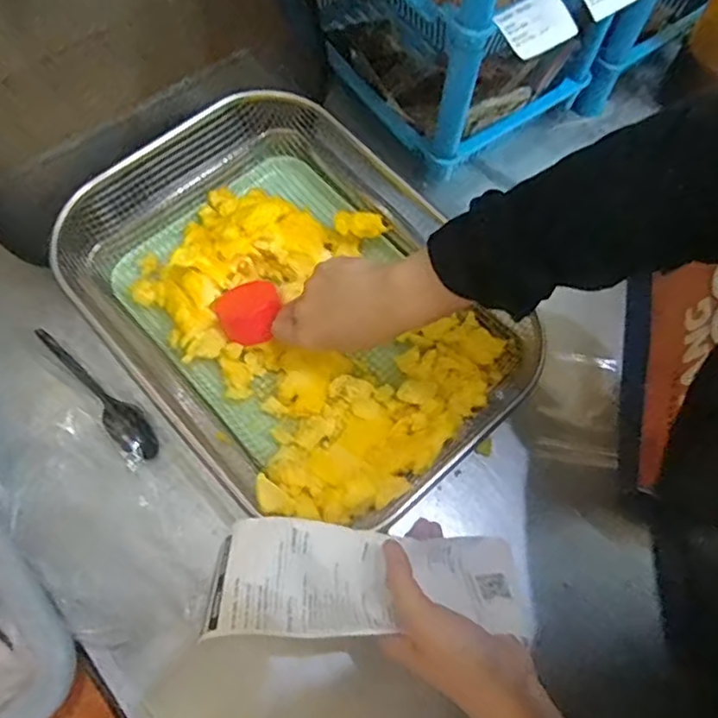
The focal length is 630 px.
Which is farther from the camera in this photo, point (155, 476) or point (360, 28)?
point (360, 28)

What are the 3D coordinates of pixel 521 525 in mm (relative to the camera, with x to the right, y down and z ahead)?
(129, 132, 500)

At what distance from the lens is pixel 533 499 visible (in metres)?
0.512

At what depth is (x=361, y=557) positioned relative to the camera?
414 mm

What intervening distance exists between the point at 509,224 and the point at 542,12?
0.194 metres

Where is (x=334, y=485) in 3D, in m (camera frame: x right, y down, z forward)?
(-0.019, 0.095, 0.473)

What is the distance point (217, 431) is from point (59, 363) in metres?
0.154

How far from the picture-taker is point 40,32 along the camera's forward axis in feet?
2.074

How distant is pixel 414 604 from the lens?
1.206 ft

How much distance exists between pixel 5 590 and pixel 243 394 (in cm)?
21.4

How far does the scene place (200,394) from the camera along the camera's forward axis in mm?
516

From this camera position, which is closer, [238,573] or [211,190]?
[238,573]

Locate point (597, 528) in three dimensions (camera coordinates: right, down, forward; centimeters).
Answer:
(19.2, 13.6, 50.5)

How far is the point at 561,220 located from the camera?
37.9 cm

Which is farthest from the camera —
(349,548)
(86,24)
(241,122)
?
(86,24)

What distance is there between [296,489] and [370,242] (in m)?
0.243

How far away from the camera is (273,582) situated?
1.259 ft

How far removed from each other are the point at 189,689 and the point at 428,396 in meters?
0.277

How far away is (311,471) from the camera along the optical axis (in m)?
0.474

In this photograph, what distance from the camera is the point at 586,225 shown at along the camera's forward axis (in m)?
0.376

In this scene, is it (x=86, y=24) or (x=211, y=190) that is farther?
(x=86, y=24)

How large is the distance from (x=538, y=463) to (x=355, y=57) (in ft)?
1.423

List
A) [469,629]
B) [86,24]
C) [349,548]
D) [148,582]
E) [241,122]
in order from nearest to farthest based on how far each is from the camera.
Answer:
[469,629]
[349,548]
[148,582]
[241,122]
[86,24]
